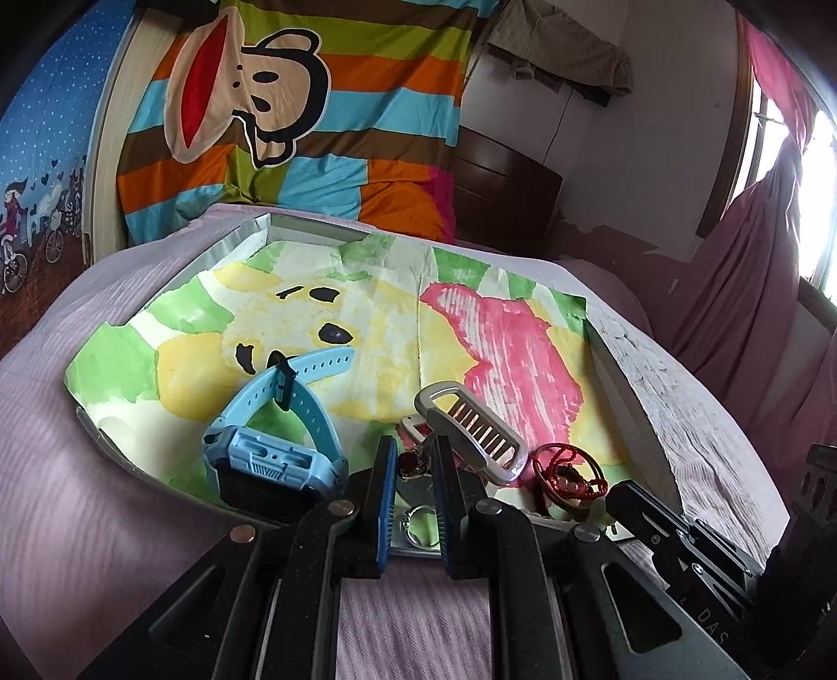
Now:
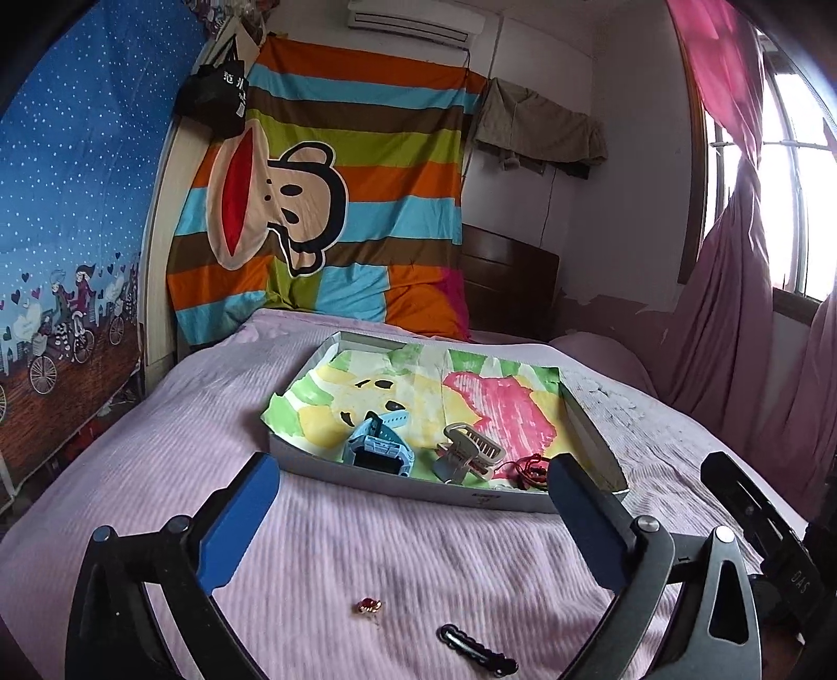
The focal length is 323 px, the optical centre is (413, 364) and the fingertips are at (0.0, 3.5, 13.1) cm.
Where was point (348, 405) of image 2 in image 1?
[255, 330]
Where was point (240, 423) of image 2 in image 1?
[61, 379]
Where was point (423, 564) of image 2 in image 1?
out of view
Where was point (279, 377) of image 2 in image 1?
[149, 288]
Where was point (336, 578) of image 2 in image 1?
out of view
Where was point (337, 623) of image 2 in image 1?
out of view
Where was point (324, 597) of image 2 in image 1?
out of view
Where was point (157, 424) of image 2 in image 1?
out of view
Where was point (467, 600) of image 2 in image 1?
out of view
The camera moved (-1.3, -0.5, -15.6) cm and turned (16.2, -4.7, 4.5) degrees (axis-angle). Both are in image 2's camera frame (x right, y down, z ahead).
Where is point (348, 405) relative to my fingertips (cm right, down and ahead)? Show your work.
In image 1: (255, 330)
Lens distortion: too large to triangulate
Depth: about 34.6 cm
Right of the camera = (x - centre x) * depth / focal length = (348 - 413) * 34.6 / 323 = -7.0 cm
Down from the camera = (y - centre y) * depth / focal length = (405 - 364) * 34.6 / 323 = 4.4 cm
From the fingertips = (right, down, depth) - fingertips = (-7.0, 4.4, 34.6) - (0.0, 3.5, 13.1) = (-7.0, 0.9, 21.5) cm
Between the fingers? no
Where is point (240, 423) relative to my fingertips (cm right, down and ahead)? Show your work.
In image 1: (61, 379)
Lens distortion: too large to triangulate
Depth: about 24.5 cm
Right of the camera: about -14.8 cm
Down from the camera: about 5.1 cm
From the fingertips = (right, down, depth) - fingertips = (-14.8, 5.1, 24.5) - (0.0, 3.5, 13.1) = (-14.8, 1.6, 11.4) cm
Between the fingers? no
